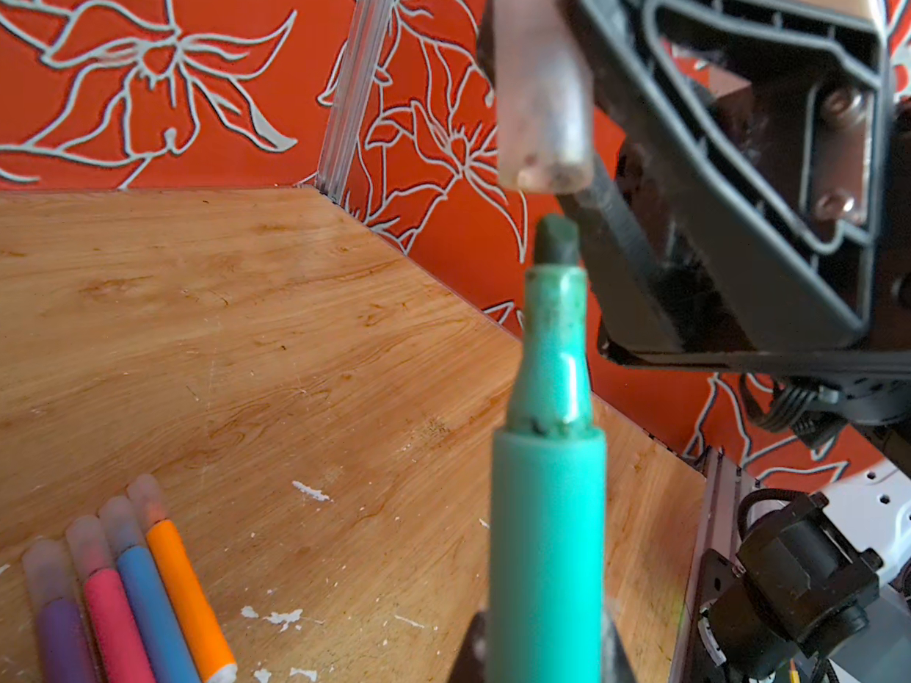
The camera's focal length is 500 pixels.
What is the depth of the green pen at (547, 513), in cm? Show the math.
Real size ~ 1.4 cm
Opposite edges: (491, 512), (605, 515)
Size in pixels = sqrt((605 - 491)**2 + (515 - 512)**2) = 114 px
Depth = focal length * real size / size in pixels = 500 * 1.4 / 114 = 6.1 cm
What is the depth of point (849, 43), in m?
0.104
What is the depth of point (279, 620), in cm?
29.1
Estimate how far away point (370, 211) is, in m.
0.834
